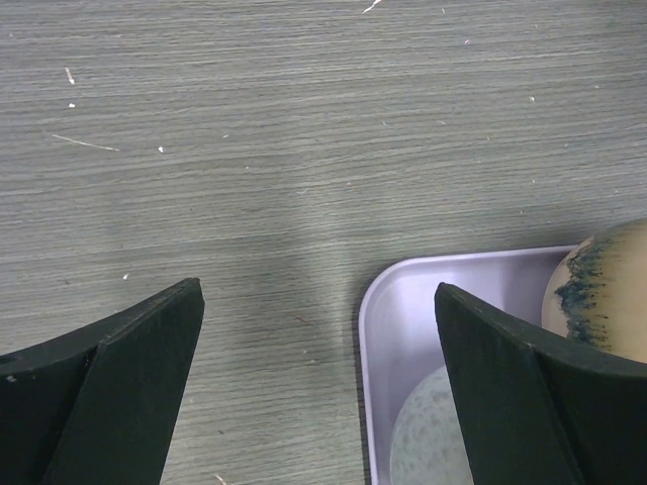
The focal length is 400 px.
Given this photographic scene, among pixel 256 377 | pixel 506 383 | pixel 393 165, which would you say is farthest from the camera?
pixel 393 165

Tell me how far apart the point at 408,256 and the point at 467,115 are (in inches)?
3.69

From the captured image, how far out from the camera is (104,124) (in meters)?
0.219

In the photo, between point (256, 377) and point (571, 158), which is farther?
point (571, 158)

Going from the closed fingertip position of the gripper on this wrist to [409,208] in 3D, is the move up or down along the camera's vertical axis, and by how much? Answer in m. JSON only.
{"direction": "up", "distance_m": 0.037}

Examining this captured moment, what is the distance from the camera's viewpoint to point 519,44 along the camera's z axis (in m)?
0.246

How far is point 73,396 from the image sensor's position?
7.2cm

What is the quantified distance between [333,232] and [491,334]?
0.432ft

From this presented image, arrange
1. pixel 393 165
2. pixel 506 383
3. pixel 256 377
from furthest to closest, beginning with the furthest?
pixel 393 165 > pixel 256 377 > pixel 506 383

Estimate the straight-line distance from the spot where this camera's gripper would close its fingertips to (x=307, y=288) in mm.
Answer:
69

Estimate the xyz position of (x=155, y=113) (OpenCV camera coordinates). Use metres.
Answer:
(-0.095, -0.074, 0.222)

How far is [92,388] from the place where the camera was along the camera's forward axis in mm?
78

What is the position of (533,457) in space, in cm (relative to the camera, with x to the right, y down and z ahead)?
(4.3, 4.4, 8.1)

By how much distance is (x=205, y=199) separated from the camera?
219 millimetres

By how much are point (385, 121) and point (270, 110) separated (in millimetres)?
68

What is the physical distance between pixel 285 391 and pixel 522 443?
14.5cm

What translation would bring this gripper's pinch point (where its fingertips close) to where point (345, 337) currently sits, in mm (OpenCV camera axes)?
(14, 34, 67)

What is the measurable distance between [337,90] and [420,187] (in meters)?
0.075

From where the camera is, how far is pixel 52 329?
204 mm

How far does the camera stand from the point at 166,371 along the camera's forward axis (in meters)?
0.114

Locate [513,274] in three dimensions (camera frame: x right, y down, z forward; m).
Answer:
(0.107, 0.017, 0.223)

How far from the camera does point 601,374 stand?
0.206ft

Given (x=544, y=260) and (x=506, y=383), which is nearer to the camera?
(x=506, y=383)

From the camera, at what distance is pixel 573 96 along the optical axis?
245 mm

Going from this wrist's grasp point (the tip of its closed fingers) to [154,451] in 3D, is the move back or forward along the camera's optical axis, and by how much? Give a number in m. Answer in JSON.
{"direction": "back", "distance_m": 0.042}

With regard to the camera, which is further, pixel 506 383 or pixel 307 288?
pixel 307 288

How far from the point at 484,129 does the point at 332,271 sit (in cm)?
12.6
